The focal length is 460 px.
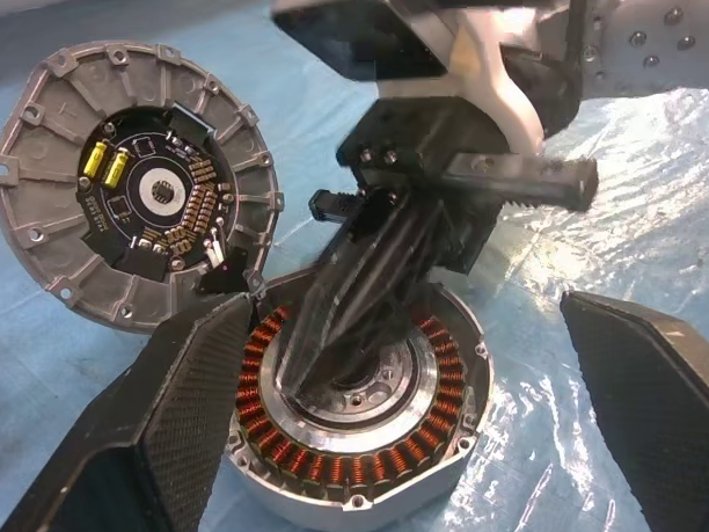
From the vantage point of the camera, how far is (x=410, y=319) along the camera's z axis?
0.529ft

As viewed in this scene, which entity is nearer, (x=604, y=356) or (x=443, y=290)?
(x=604, y=356)

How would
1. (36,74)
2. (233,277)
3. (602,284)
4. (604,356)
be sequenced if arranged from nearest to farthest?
(604,356), (36,74), (233,277), (602,284)

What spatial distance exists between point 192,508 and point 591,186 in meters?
0.115

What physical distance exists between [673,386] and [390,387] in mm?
93

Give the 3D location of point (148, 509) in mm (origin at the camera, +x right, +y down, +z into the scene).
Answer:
(-28, 33, 61)

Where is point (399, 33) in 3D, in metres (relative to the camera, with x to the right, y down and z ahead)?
(0.011, -0.060, 0.116)

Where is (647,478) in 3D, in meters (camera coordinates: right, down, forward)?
(0.049, 0.036, 0.075)

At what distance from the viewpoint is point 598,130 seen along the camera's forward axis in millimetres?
316

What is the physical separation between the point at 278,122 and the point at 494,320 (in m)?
0.208

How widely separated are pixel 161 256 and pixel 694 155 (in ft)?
1.083

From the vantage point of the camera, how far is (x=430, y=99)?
5.74 inches

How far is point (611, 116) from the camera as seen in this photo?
330 millimetres

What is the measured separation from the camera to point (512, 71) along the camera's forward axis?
6.08 inches

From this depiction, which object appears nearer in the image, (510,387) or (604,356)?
(604,356)

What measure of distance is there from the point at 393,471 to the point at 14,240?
0.409 ft

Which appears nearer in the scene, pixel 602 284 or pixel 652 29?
pixel 652 29

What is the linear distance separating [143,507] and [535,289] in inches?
7.67

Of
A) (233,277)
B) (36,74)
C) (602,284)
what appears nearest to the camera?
(36,74)

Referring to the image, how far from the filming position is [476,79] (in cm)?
13.6

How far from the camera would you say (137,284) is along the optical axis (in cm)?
13.9

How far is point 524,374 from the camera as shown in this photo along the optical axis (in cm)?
18.3

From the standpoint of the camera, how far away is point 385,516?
0.131 meters
